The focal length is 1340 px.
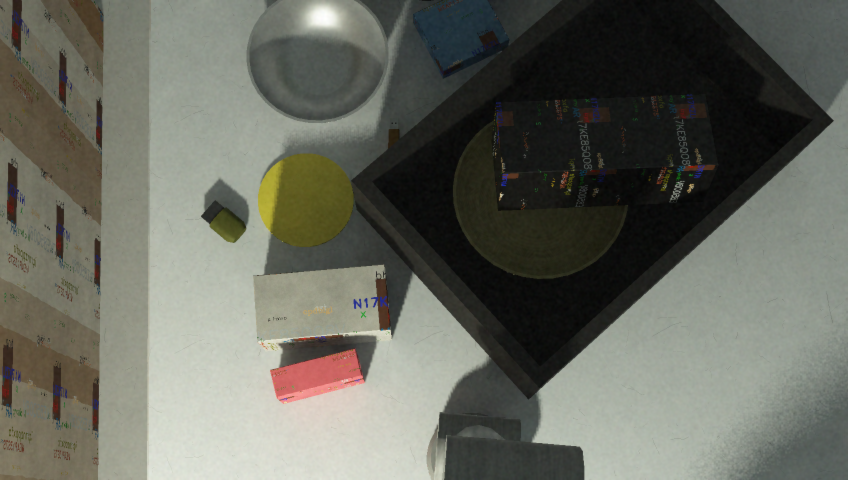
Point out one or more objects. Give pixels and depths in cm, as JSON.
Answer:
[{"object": "bowl", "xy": [317, 58], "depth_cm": 139.9}]

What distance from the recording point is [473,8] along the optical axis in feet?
4.551

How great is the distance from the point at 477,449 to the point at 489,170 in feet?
2.262

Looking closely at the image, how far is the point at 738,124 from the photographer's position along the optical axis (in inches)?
54.64

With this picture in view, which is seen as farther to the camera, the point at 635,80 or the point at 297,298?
the point at 635,80

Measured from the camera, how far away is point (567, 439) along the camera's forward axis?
132.3 centimetres

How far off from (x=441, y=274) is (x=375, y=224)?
127 millimetres

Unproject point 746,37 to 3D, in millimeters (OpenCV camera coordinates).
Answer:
(310, -194, 1284)

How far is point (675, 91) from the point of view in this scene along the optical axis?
1.395 m

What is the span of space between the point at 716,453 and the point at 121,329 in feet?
3.594

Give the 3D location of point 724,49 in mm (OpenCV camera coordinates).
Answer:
(296, -187, 1316)

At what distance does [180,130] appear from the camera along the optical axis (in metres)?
1.386

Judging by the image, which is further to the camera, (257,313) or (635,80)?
(635,80)

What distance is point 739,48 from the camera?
1287 millimetres

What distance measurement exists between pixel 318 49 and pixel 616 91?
1.032 feet

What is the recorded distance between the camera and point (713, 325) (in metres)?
1.348

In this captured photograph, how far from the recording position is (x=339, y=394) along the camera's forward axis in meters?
1.331
